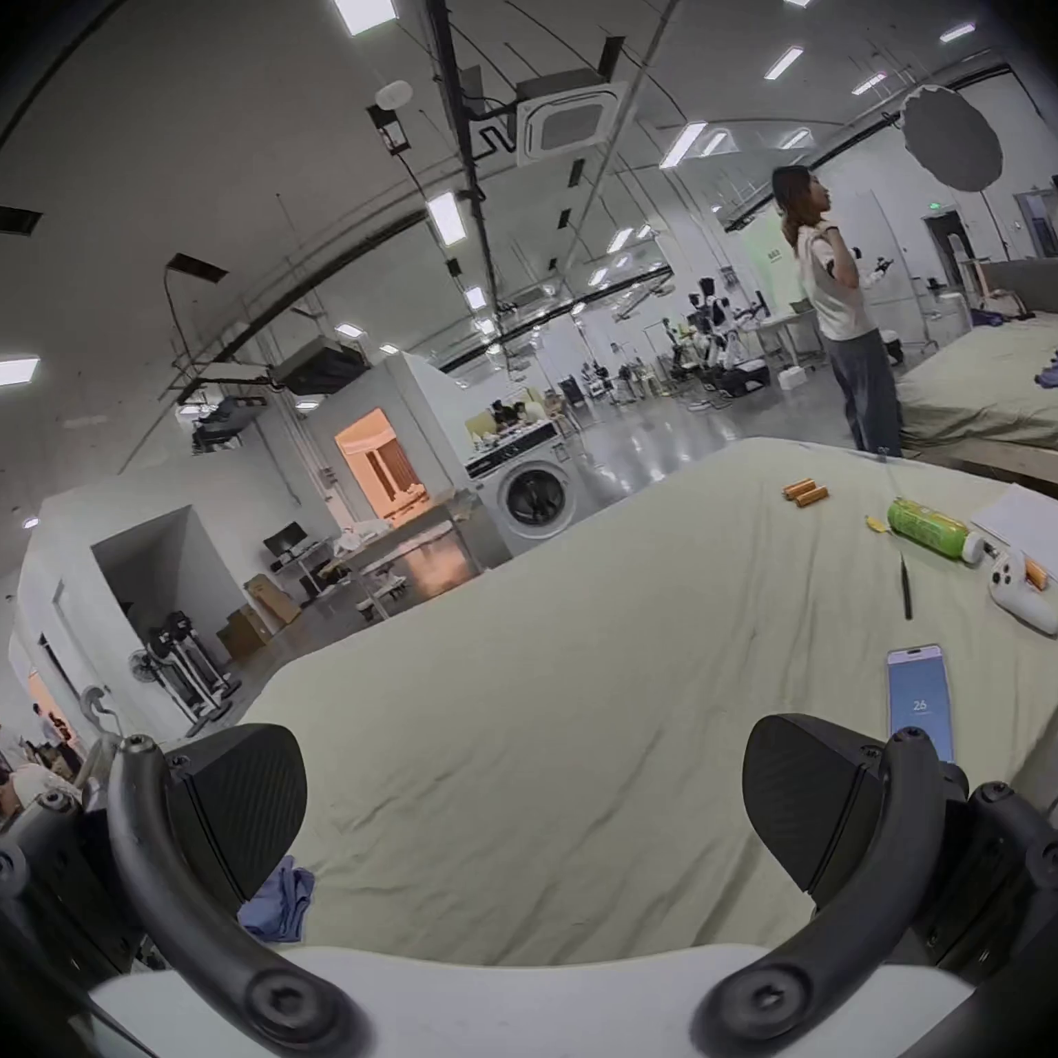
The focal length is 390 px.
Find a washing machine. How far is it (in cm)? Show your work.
Position in the image: (530, 486)
Edge pixels: (489, 512), (577, 461)
Span in pixels = √((577 - 489)² + (512 - 461)²) = 102 px
Physical span ≈ 61.5 cm
Depth = focal length · physical span / span in pixels = 390 · 61.5 / 102 = 235.1 cm
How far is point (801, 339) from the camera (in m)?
4.530
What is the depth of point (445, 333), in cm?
898.9
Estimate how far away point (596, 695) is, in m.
0.536
